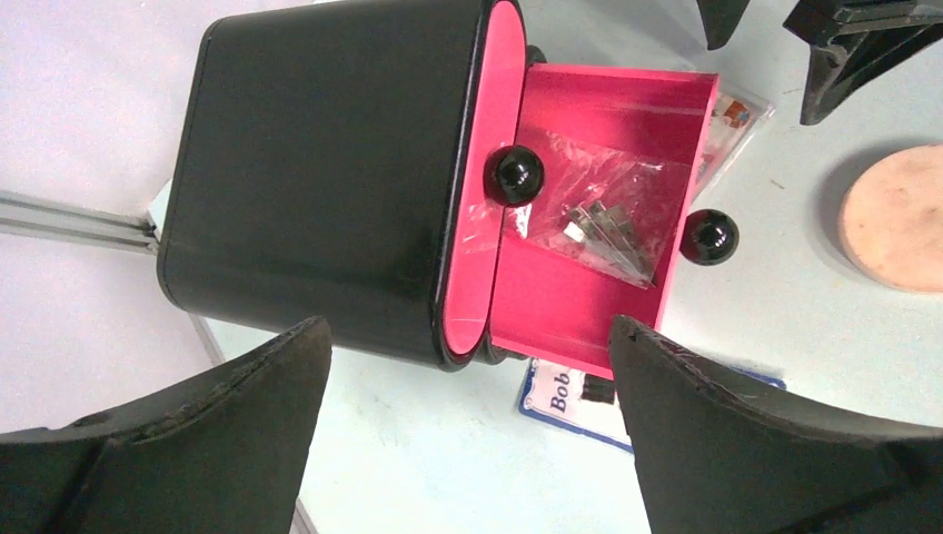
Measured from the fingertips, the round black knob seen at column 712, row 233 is 16 centimeters away.
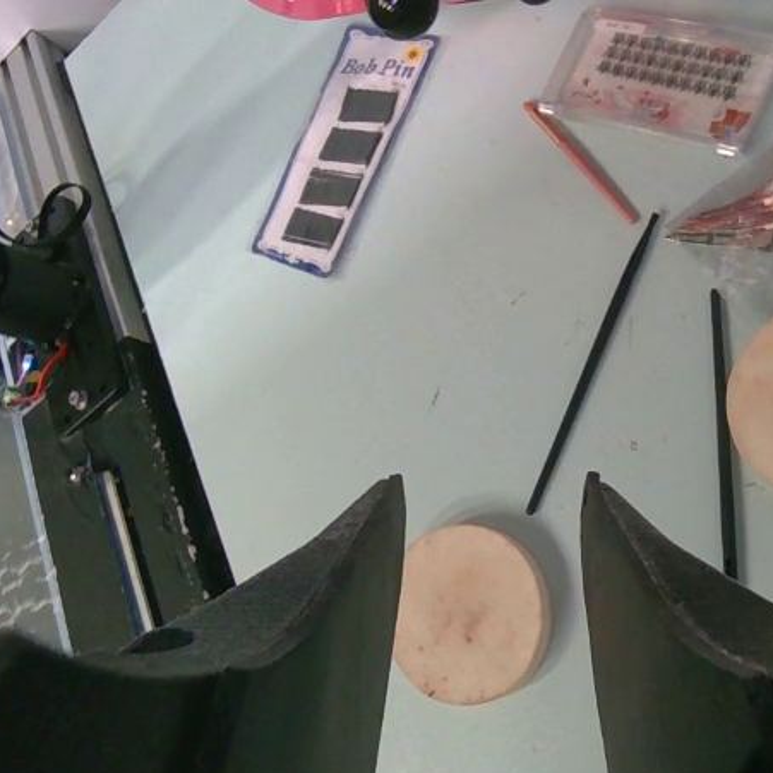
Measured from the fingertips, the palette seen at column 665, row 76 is 32 centimeters away.
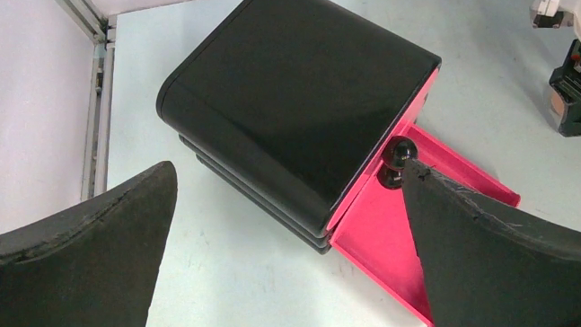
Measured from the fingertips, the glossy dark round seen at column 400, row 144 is 20 centimeters away.
